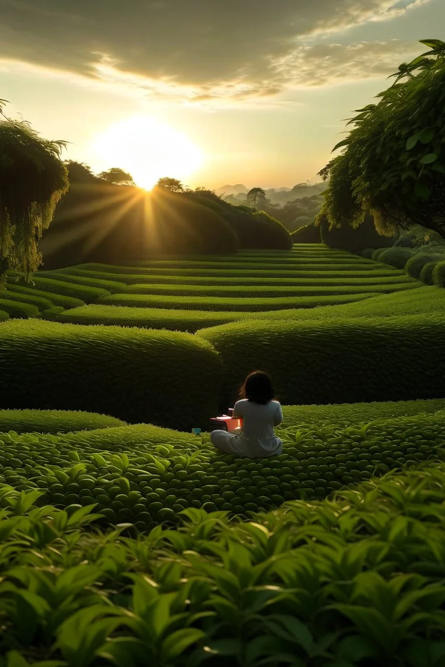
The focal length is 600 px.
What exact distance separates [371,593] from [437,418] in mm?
5504

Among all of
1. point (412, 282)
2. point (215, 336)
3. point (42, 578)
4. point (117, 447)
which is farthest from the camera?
point (412, 282)

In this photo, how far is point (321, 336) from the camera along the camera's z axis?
491 inches

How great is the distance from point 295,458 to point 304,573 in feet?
12.1

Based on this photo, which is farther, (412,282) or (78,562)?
(412,282)

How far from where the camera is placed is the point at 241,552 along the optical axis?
2.78 m

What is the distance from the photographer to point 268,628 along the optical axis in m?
2.41

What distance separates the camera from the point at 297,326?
1285cm

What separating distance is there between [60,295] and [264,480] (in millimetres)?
16725

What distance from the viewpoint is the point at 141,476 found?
18.9 feet

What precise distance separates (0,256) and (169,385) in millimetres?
4029

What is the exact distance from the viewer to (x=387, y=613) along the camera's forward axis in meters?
2.41

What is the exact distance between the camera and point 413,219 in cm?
900

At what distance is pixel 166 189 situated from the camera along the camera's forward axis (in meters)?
41.2

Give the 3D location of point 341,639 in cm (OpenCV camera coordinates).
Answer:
(48, 124, 243)

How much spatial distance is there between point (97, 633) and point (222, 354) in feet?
32.7

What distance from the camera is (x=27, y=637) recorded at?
7.97ft

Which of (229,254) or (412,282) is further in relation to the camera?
(229,254)

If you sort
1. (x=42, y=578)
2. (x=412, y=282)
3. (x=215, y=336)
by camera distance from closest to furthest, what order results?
(x=42, y=578) → (x=215, y=336) → (x=412, y=282)

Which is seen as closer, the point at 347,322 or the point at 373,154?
the point at 373,154

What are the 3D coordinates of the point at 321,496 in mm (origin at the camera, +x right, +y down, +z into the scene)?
(950, 1556, 5753)

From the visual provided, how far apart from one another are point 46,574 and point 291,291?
66.4 ft

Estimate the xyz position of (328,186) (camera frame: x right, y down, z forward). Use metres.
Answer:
(1.74, -2.41, 9.86)
